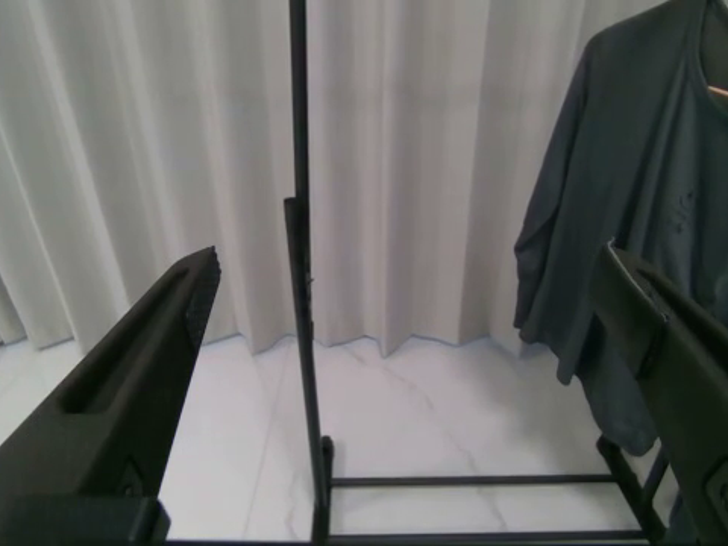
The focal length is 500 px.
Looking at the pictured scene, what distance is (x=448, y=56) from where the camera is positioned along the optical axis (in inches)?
48.33

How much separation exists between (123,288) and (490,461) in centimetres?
115.8

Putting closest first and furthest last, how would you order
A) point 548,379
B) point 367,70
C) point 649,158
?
point 649,158
point 367,70
point 548,379

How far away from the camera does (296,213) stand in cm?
72.8

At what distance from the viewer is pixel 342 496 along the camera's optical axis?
44.83 inches

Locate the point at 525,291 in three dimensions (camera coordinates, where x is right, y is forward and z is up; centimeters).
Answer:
(33.2, 100.9, -4.0)

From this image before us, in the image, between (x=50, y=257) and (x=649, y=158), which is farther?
(x=50, y=257)

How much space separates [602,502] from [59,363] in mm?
1583

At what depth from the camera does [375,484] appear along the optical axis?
3.815ft

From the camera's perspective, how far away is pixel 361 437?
51.26 inches

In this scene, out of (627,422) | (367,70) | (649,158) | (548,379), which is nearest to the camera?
(649,158)

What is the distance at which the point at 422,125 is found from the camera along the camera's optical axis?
131.4 cm

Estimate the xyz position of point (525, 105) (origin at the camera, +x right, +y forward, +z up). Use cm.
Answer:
(42.5, 129.0, 44.0)

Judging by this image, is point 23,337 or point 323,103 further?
point 23,337

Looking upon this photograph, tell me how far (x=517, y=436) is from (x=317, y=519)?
1.893 feet

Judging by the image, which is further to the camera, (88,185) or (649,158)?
(88,185)

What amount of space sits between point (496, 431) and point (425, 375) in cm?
27.9

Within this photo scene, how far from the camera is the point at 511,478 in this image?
3.816 feet

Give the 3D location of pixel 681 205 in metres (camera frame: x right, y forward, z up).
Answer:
(0.462, 0.709, 0.098)

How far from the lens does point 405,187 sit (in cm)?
138.5

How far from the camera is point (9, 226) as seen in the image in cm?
138.9

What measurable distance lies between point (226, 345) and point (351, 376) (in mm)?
441

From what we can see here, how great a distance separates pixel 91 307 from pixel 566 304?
4.515 feet
